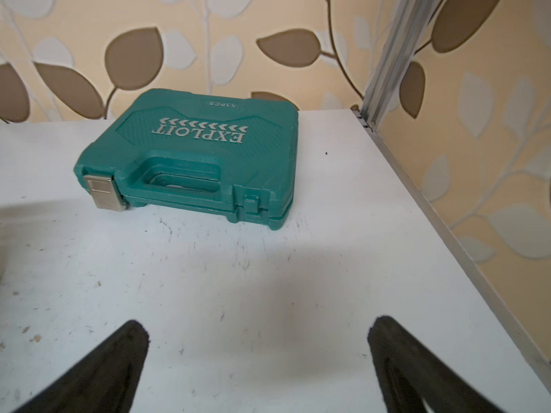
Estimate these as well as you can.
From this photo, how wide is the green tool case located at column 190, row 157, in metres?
roughly 0.24 m
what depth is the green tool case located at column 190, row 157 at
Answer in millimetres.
roughly 262 mm
